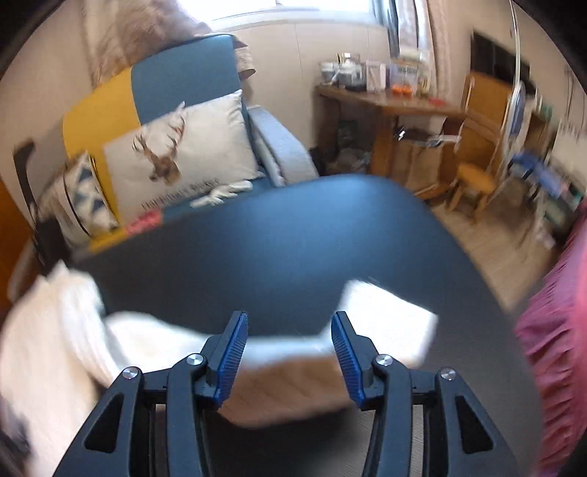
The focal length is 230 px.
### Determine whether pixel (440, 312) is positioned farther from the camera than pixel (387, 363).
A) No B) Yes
B) Yes

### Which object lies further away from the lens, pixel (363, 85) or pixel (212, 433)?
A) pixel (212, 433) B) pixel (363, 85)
B) pixel (363, 85)

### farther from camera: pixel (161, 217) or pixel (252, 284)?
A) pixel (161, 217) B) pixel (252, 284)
A) pixel (161, 217)

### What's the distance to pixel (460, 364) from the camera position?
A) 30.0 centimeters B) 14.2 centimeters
B) 14.2 centimeters

